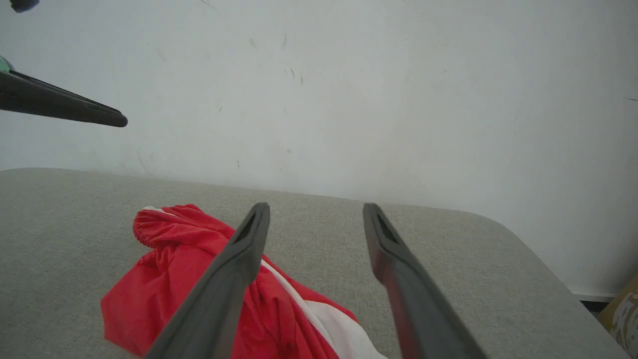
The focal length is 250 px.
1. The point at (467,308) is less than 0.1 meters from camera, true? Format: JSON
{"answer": false}
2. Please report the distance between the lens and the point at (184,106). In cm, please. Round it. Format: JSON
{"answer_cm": 55}
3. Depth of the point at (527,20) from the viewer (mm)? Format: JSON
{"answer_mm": 407}
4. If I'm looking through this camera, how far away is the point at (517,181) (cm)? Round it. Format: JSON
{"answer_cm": 54}
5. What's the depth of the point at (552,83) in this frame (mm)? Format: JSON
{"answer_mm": 445}
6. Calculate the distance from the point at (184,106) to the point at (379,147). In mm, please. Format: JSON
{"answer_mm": 444}
